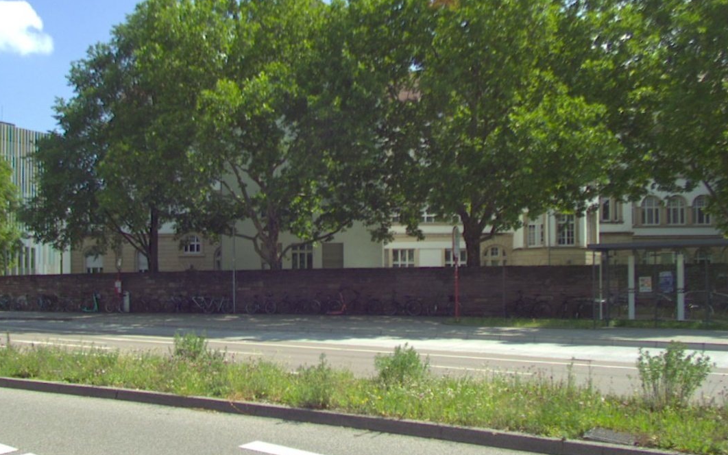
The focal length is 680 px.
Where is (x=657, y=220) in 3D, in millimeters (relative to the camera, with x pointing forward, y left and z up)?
(70063, -27233, 420)

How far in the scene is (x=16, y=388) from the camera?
839 cm

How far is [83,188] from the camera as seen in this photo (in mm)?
34218

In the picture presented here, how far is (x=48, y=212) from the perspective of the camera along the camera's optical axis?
3625 cm

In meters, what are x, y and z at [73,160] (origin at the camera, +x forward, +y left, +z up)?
(32.76, 14.51, 3.34)

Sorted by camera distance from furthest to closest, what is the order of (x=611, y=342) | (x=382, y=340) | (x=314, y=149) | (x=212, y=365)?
(x=314, y=149) → (x=382, y=340) → (x=611, y=342) → (x=212, y=365)

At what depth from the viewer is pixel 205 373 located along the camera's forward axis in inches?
360

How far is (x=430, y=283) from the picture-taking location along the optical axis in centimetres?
3171

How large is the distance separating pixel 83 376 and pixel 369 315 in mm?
24305

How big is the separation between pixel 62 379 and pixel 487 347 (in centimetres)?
1297

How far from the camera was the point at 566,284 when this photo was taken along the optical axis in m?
30.5

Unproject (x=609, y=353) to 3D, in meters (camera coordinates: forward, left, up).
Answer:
(17.27, -5.75, -2.96)

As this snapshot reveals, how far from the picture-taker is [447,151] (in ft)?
90.7

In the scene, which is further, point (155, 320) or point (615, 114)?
point (155, 320)

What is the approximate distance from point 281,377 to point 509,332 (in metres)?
14.7

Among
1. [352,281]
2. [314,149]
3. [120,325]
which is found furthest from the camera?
[352,281]

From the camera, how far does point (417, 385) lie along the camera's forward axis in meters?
8.10

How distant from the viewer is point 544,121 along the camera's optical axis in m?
23.9

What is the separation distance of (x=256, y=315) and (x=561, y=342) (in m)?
18.2

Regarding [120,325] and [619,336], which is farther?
[120,325]

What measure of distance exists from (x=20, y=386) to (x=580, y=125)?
69.0 ft

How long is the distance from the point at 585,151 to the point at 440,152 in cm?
731

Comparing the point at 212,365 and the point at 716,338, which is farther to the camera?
the point at 716,338
